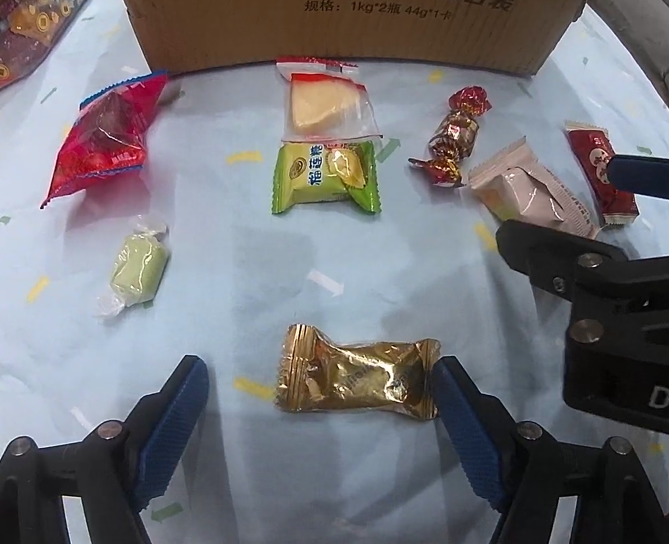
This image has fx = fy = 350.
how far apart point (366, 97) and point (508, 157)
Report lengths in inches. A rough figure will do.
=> 3 in.
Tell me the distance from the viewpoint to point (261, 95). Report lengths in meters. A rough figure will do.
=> 0.15 m.
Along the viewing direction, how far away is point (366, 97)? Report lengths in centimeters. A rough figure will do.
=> 15 cm.
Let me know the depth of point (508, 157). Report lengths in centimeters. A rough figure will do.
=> 13 cm.
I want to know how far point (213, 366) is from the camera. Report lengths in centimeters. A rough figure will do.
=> 12 cm.
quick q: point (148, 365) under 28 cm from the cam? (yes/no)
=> Yes.
